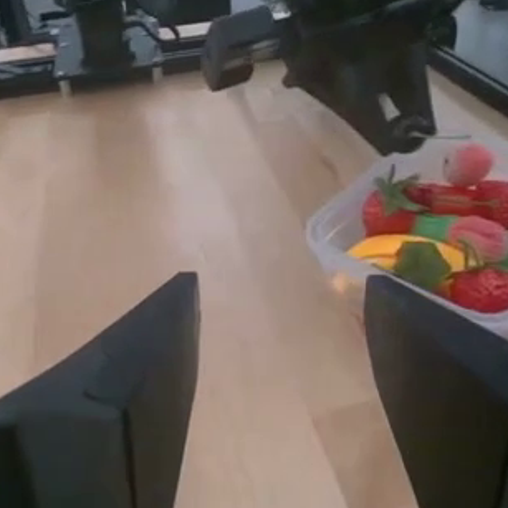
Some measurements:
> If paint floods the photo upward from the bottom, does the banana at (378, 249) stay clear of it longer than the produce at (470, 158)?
No
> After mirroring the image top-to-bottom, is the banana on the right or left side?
Right
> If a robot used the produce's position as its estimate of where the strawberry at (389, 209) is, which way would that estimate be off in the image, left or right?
Right
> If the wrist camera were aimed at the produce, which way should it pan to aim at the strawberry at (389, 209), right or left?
Left
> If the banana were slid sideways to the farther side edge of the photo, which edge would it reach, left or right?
Left
